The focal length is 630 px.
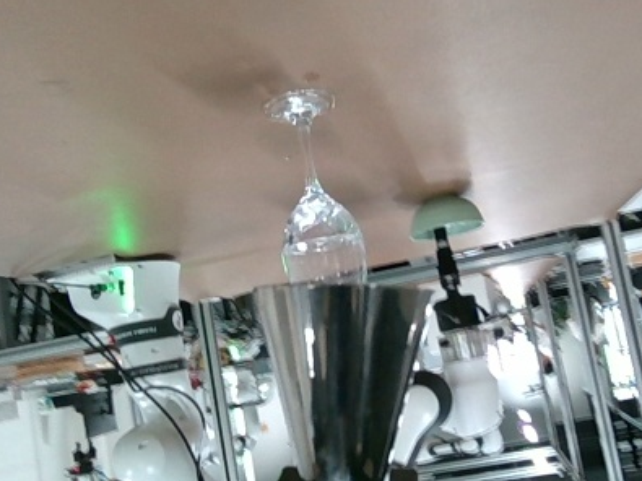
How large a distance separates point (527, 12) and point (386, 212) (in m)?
0.644

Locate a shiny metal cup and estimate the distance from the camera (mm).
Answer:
(337, 389), 126 mm

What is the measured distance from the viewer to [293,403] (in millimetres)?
132

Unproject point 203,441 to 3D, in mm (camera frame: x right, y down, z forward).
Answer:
(-209, 362, 1134)

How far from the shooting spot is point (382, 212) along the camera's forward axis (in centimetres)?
112.3

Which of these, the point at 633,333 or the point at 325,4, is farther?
the point at 633,333

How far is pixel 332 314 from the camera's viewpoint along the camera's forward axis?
126mm

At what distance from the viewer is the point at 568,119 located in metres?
0.778

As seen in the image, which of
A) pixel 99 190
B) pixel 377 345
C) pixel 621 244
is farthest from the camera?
pixel 621 244

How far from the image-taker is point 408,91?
2.037 ft

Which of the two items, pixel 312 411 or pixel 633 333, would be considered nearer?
pixel 312 411

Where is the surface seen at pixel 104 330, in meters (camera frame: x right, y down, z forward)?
(-0.394, 0.168, 1.191)

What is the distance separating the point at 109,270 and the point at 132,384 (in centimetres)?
20.7

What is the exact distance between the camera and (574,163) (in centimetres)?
100.1

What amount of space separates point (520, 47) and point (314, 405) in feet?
1.676

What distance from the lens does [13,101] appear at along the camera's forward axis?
1.720 ft

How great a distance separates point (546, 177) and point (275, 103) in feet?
2.110

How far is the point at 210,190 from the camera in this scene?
0.835 meters
